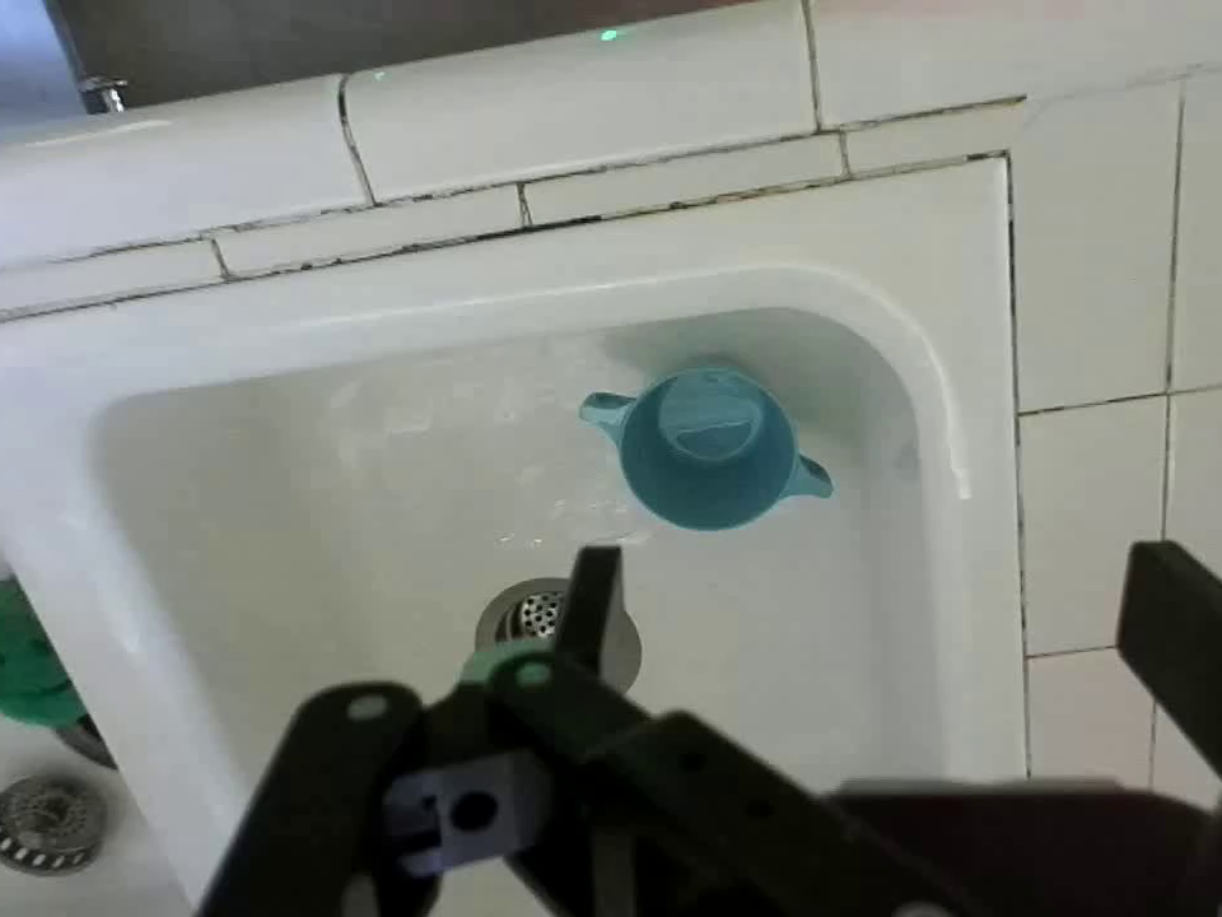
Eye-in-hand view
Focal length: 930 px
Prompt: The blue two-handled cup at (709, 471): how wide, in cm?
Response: 9.9

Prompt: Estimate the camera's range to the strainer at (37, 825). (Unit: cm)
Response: 66.6

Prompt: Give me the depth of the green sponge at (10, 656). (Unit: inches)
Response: 23.6

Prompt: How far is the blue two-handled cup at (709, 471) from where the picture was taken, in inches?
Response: 21.6

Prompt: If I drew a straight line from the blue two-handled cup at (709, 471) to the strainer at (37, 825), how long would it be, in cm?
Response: 55.3

